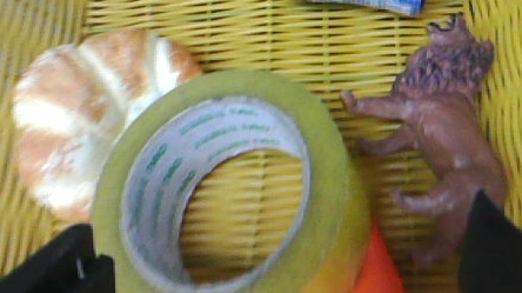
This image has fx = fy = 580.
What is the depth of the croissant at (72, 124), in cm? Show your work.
Actual span ≈ 9.1 cm
Endpoints: (26, 186), (144, 29)
Span in pixels = sqrt((144 - 26)^2 + (186 - 29)^2) = 196 px
Depth = focal length * actual span / span in pixels = 580 * 9.1 / 196 = 26.9 cm
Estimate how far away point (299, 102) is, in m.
0.24
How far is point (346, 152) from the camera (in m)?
0.22
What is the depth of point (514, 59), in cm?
27.0
